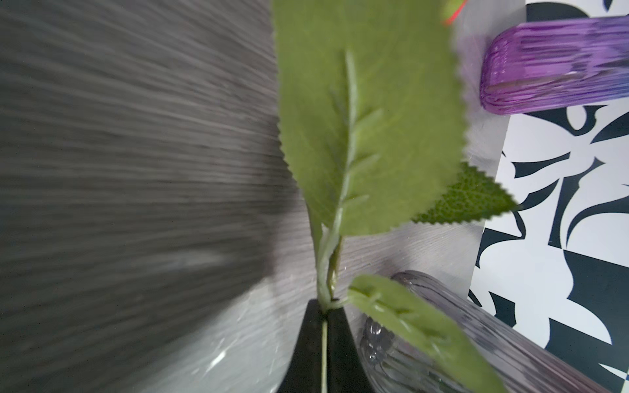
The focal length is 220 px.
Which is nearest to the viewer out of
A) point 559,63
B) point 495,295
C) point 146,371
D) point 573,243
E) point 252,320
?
point 146,371

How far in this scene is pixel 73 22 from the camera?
4.8 centimetres

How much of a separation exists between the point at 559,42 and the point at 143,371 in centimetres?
43.1

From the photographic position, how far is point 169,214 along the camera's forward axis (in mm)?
68

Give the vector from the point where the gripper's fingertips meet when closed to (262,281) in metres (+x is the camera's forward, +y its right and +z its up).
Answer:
(0.006, -0.027, 0.011)

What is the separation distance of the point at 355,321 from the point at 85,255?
167mm

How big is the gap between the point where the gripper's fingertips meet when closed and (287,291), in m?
0.03

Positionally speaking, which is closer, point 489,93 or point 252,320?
point 252,320

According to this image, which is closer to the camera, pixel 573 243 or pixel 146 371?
pixel 146 371

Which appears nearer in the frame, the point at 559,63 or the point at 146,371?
the point at 146,371

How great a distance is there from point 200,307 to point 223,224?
0.099 feet

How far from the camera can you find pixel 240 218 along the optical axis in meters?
0.09

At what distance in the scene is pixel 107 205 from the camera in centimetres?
5.8

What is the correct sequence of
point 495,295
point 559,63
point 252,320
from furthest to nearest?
point 495,295, point 559,63, point 252,320

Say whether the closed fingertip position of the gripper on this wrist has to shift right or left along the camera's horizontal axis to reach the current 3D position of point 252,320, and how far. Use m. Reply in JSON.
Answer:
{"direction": "left", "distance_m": 0.032}

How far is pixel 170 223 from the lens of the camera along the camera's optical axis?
0.07 metres

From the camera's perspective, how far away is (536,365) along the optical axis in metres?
0.14

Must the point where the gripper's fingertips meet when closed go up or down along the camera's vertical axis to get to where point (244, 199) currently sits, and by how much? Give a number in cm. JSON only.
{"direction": "up", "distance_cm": 4.7}

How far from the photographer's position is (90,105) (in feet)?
0.17

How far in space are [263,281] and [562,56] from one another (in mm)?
381

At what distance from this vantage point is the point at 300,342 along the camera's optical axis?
68 mm

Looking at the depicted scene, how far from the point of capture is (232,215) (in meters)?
0.08

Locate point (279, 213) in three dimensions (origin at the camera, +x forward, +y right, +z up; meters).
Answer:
(0.100, -0.020, -0.011)

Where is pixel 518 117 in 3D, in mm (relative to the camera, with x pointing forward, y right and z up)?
(615, 548, 184)

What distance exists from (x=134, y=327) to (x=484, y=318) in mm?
213

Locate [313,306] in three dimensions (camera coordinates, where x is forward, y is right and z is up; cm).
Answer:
(8.6, -0.4, -4.3)

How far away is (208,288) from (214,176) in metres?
0.04
